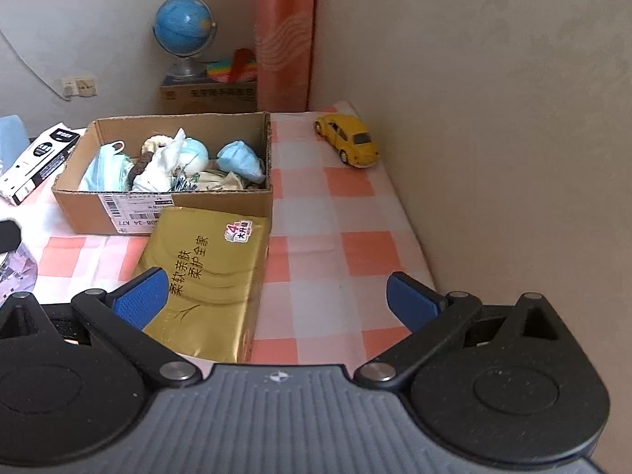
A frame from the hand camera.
What gripper opening do I need for the yellow toy car near 344,131? I need it in mm.
=> 50 mm.
How far are the cardboard box near 94,213 and the yellow toy car near 344,131 from each other? I need it in mm.
=> 318 mm.
The blue face mask near 106,174 or the yellow toy car near 344,131: which one is nearer the camera?
=> The blue face mask.
